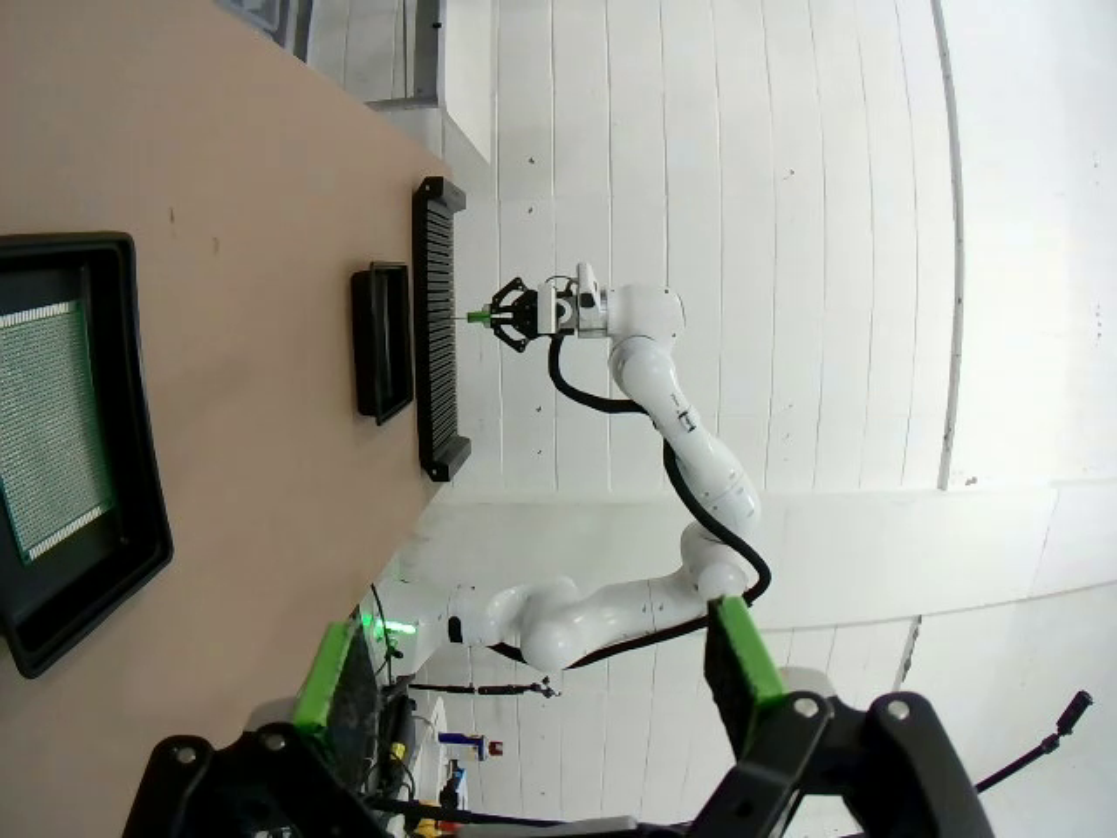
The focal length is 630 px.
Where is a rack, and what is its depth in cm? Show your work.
Pixel: (435, 348)
Edges: (437, 177), (444, 482)
Apparent span = √((444 − 437)² + (482 − 177)²) = 305 px
Real span ≈ 47.9 cm
Distance = focal length × real span ÷ apparent span = 630 × 47.9 ÷ 305 = 98.9 cm
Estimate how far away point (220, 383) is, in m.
0.42
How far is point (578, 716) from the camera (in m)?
2.42
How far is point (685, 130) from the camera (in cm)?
189.2
